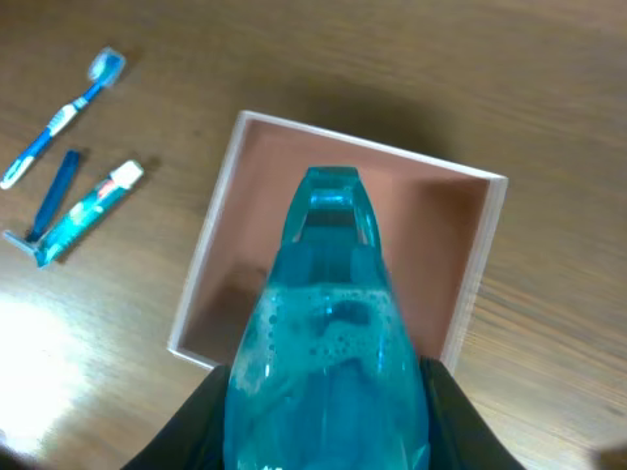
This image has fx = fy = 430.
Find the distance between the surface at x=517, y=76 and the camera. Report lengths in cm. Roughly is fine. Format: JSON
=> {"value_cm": 38}
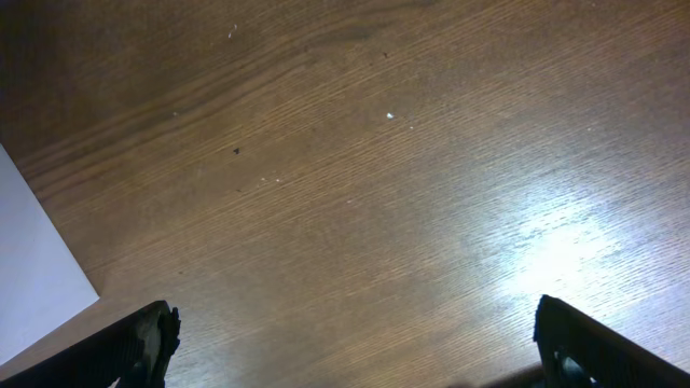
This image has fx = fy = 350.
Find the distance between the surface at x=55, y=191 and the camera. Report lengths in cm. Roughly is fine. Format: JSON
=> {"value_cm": 29}
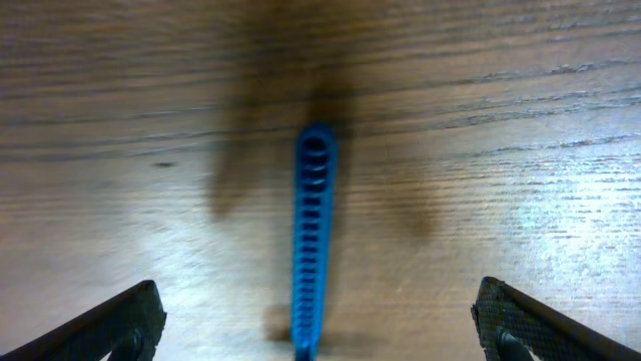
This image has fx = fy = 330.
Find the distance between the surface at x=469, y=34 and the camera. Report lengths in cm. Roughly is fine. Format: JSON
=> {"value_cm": 8}
